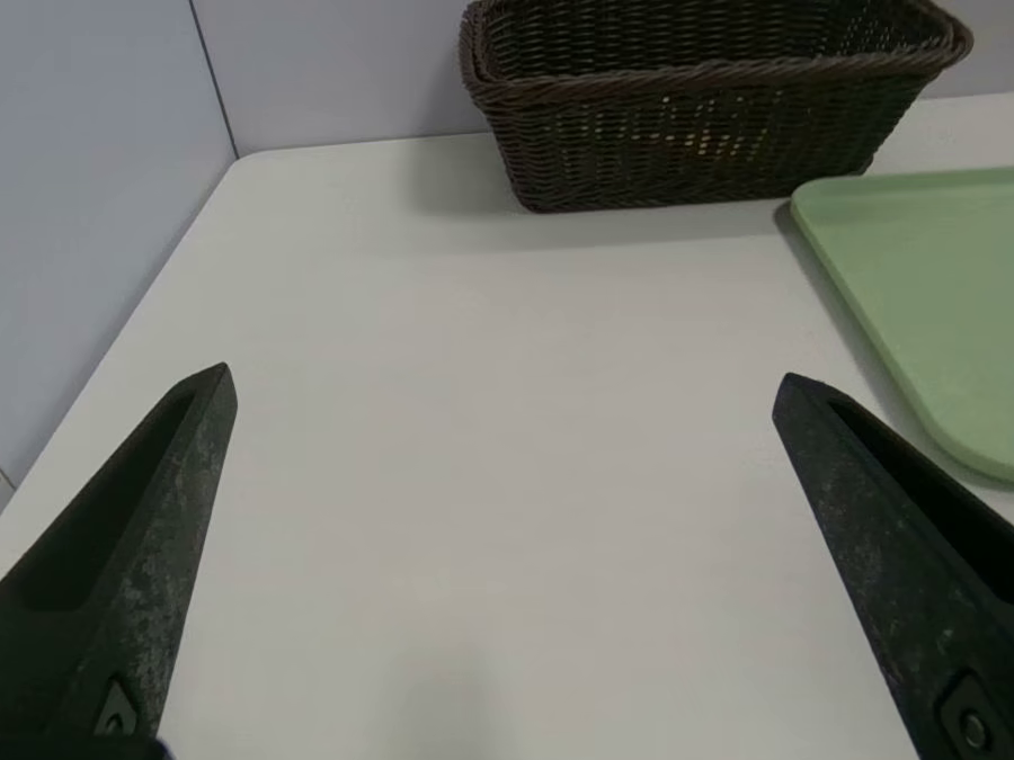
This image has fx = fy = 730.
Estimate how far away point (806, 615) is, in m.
0.26
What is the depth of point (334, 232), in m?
0.52
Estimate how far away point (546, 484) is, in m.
0.32
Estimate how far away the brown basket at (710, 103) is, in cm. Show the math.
Physical size ≈ 26.0 cm
Edge pixels: (476, 106), (910, 106)
Size in pixels = 910 - 476 = 434 px
Depth = focal length · physical size / size in pixels = 730 · 26.0 / 434 = 43.7 cm
